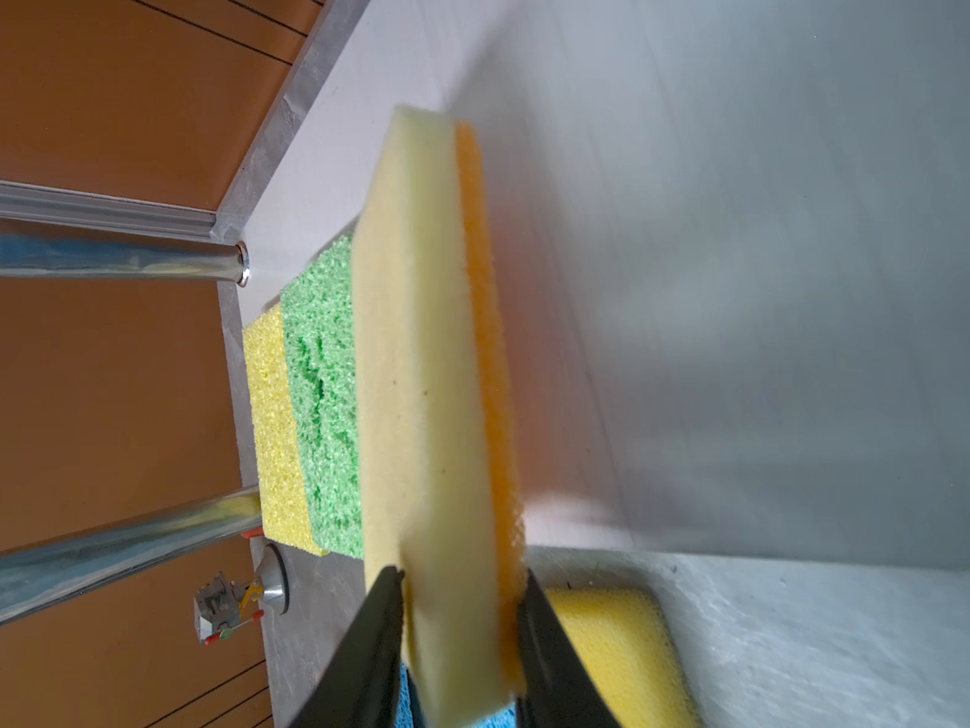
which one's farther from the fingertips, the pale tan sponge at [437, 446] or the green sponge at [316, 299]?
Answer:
the green sponge
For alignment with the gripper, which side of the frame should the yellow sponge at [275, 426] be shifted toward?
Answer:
right
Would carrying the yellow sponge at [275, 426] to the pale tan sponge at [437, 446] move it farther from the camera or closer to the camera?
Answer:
closer
